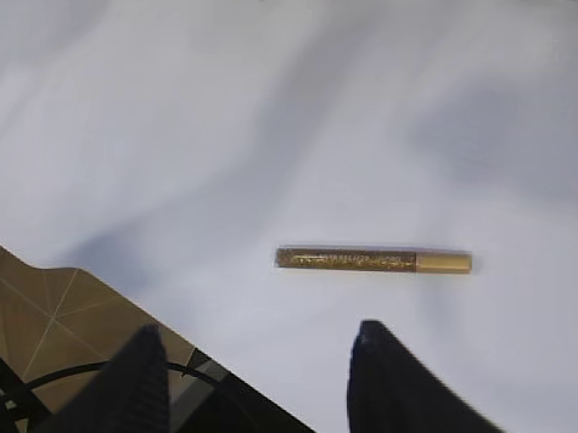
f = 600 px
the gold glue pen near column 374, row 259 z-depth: 39.8 cm
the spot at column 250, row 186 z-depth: 44.7 cm
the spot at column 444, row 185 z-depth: 40.0 cm
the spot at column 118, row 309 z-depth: 138.7 cm
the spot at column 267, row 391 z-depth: 42.6 cm
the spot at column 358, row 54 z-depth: 42.8 cm
